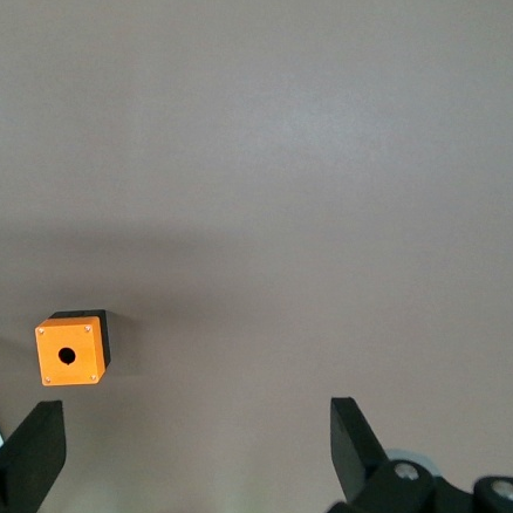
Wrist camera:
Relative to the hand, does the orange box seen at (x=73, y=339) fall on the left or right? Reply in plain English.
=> The orange box seen at (x=73, y=339) is positioned to the gripper's left.
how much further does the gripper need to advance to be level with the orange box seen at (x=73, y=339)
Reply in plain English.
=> Along the tool axis, the orange box seen at (x=73, y=339) sits beyond the tool tip by 0.388 m.
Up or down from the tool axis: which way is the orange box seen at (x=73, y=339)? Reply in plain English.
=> In the gripper's own frame, the vertical direction toward the orange box seen at (x=73, y=339) is down.
